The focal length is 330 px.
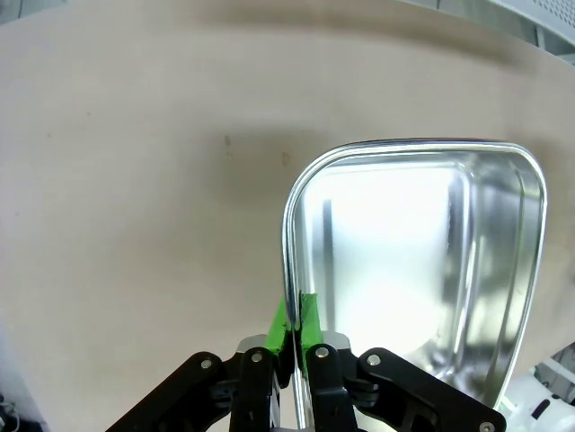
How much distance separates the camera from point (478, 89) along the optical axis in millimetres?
345

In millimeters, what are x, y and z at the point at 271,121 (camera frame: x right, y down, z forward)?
(-16, -96, 305)

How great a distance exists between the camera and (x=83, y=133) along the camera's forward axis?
0.879ft

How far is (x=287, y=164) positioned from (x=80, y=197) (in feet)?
0.70

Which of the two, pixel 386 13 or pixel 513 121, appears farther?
pixel 513 121

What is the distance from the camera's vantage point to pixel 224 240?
319mm

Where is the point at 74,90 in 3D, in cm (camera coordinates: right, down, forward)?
(-21.2, -12.9, 25.6)

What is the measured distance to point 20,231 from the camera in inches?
10.58

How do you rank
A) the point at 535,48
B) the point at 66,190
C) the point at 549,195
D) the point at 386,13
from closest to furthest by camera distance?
the point at 66,190 → the point at 386,13 → the point at 535,48 → the point at 549,195

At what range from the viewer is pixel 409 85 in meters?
0.33

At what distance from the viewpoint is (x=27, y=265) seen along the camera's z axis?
0.909ft

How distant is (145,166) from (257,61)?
147mm

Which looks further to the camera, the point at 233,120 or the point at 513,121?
the point at 513,121

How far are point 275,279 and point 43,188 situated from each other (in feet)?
0.87

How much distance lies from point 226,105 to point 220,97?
1.0cm

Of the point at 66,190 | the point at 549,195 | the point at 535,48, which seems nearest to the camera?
the point at 66,190

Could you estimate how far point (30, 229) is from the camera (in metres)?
0.27

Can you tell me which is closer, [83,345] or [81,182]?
[81,182]

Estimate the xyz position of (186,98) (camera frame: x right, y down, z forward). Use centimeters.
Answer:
(-9.6, -11.5, 28.4)

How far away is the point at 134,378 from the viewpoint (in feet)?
1.08

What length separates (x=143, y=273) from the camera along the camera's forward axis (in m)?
0.31

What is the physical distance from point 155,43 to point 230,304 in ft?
0.91

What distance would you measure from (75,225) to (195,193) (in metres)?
0.13
